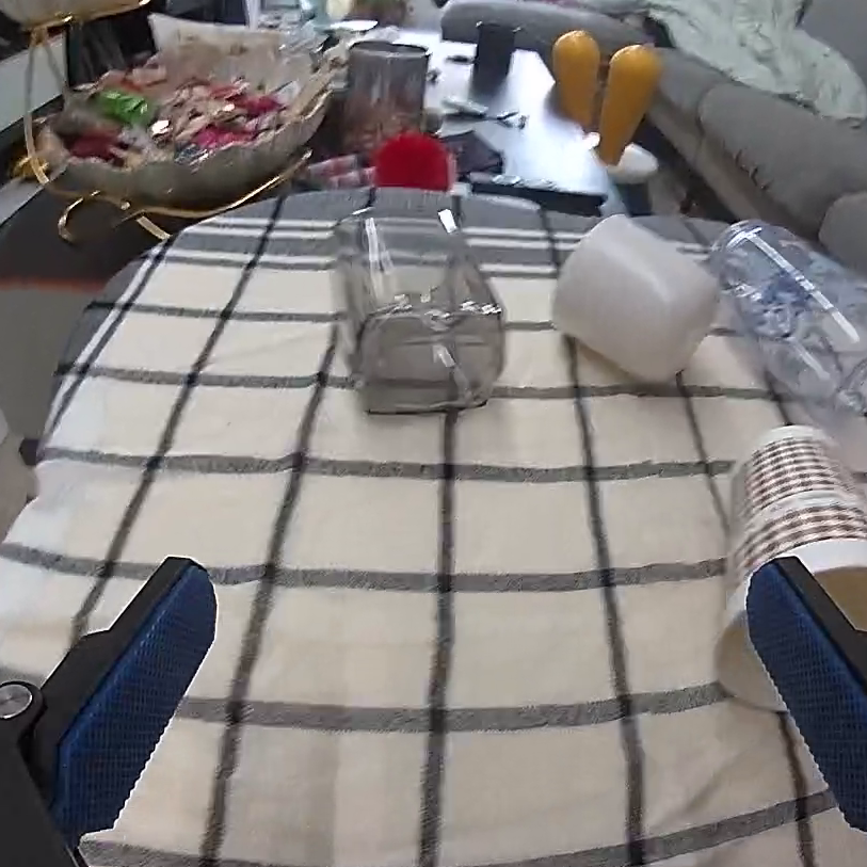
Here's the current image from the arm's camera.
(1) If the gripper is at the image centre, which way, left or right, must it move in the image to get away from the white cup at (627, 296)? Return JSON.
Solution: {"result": "left"}
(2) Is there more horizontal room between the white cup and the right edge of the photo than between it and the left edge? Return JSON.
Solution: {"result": "no"}
